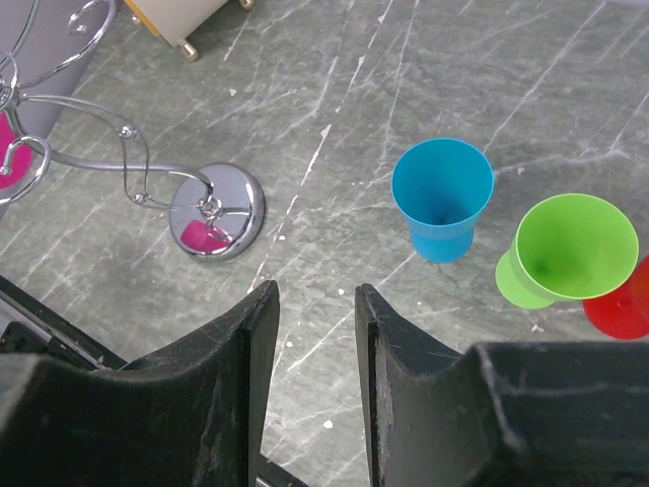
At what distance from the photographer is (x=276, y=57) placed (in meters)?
0.620

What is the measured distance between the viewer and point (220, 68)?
0.644m

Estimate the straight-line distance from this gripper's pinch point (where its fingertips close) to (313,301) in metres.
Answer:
0.371

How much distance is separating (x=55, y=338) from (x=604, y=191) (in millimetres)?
784

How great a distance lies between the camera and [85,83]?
2.359ft

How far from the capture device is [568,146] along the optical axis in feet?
1.567

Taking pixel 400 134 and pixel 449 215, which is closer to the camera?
pixel 449 215

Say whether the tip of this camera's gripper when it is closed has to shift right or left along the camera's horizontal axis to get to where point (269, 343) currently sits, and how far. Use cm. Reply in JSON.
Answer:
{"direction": "left", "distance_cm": 1.8}

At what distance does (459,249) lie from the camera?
47.3cm

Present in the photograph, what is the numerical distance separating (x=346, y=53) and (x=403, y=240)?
0.299 meters

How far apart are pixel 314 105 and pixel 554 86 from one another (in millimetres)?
317

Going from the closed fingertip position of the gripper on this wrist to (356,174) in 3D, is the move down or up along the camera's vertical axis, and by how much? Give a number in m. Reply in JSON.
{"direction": "up", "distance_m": 0.107}

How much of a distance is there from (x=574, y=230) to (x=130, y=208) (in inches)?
23.74

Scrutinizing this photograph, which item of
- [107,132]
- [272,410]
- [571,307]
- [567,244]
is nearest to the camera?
[567,244]

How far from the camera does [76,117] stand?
2.316 ft

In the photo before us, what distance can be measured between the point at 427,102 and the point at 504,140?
0.113 metres

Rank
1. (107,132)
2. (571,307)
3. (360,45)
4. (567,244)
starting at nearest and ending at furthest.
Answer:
(567,244) < (571,307) < (360,45) < (107,132)

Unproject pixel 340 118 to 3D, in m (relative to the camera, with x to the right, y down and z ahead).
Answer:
(0.012, -0.174, 0.567)

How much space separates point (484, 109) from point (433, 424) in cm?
53.5

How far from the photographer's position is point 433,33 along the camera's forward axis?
1.833ft

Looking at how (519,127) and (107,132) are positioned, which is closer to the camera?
(519,127)

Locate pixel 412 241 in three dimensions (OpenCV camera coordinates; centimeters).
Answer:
(10.0, 0.2, 49.8)

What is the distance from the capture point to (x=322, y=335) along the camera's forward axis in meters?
0.502

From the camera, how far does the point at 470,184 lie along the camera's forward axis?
0.379m

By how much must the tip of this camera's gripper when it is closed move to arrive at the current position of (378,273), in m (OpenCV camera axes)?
(0.062, 0.024, 0.352)

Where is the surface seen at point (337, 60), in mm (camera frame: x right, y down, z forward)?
(8, -268, 590)
